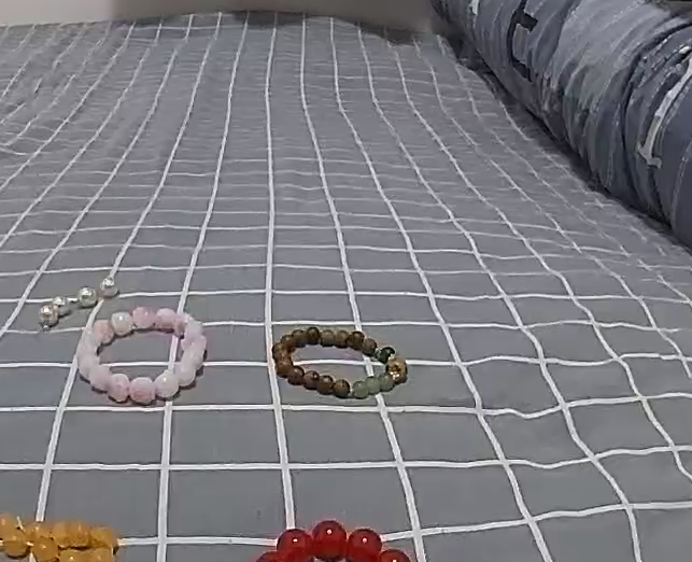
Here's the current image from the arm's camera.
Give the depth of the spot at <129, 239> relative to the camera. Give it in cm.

Roughly 45.9cm

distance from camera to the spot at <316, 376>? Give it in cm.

Roughly 31.6cm

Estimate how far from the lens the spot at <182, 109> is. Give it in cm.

Roughly 81.3cm

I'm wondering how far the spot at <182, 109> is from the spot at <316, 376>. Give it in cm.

Roughly 59.7cm

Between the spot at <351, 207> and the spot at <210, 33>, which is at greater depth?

The spot at <210, 33>

